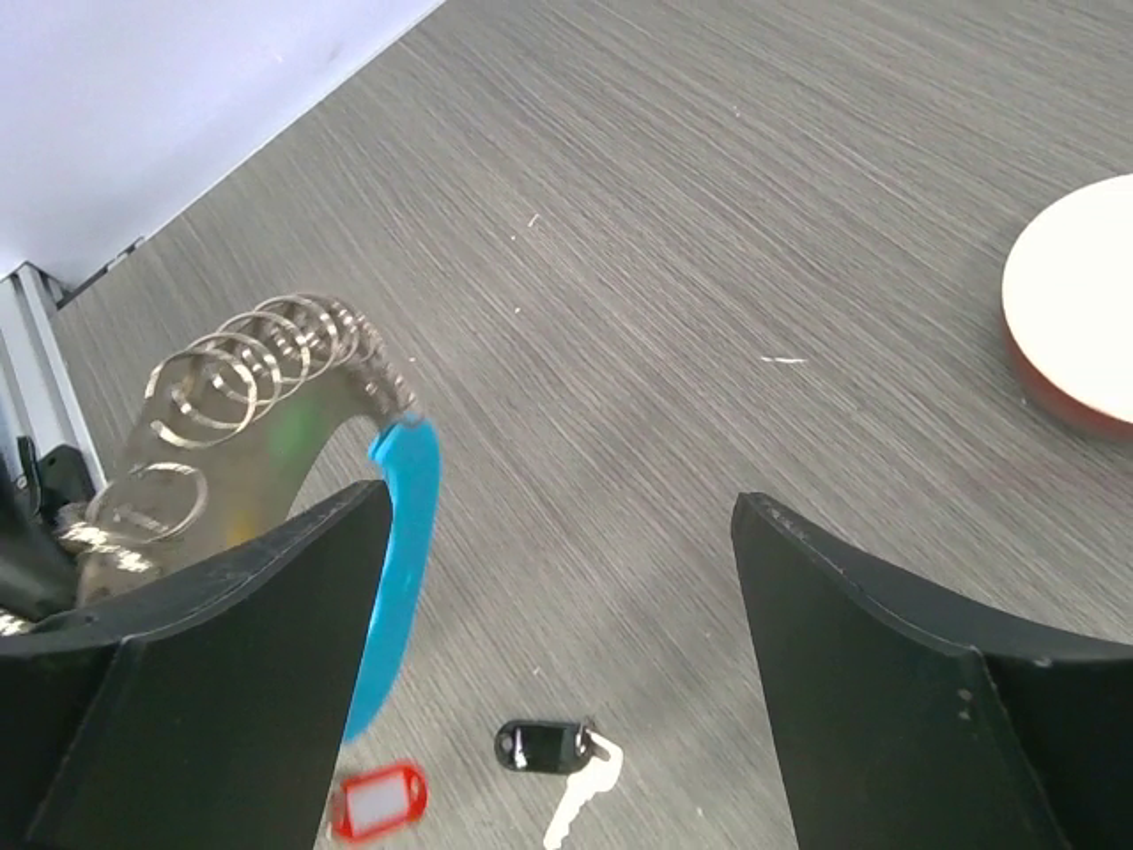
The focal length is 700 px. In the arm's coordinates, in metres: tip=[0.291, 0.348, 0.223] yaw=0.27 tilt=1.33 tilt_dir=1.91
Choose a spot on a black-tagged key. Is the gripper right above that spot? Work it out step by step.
Black-tagged key: pixel (528, 744)
Where the gripper would land: (680, 643)
Gap right in the image ≈ -0.074 m
Gap up in the image ≈ -0.043 m
Image right, in the arm's axes = (cos(yaw), sin(yaw)) = (cos(0.27), sin(0.27)) = (0.964, 0.267)
Image up, in the arm's axes = (-sin(yaw), cos(yaw)) = (-0.267, 0.964)
Move = gap right · image right + gap up · image up = -0.074 · (0.964, 0.267) + (-0.043) · (-0.267, 0.964) = (-0.060, -0.061) m
New position = tip + move = (0.291, 0.348) + (-0.060, -0.061) = (0.231, 0.287) m
Length of the move = √((-0.060)² + (-0.061)²) = 0.086 m
Lined up (within 0.02 m)? 0.086 ≥ 0.02, so no
